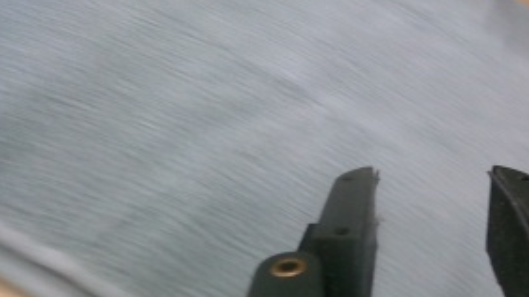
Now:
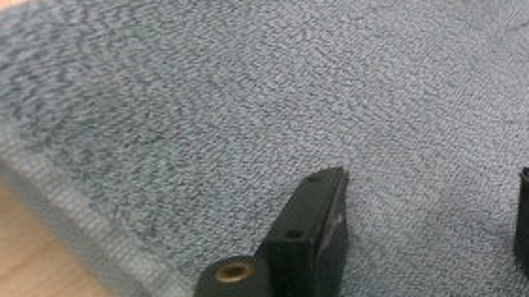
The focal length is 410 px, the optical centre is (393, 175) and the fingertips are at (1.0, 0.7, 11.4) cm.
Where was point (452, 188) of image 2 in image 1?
[264, 145]
